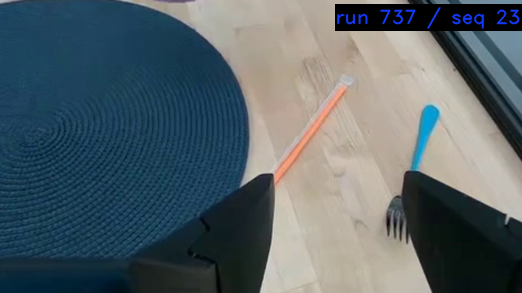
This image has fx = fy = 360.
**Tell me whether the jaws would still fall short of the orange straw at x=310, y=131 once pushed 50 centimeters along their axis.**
No

